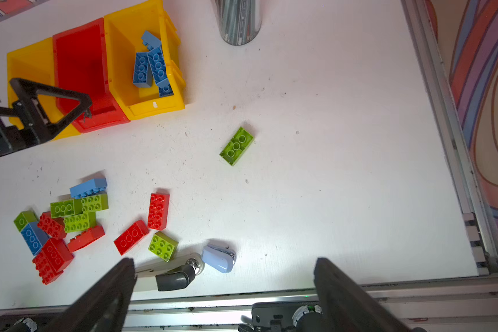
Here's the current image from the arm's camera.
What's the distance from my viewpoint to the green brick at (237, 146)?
36.1 cm
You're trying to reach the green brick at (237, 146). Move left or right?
right
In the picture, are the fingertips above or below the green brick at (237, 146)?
below
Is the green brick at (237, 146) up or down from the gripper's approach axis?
down
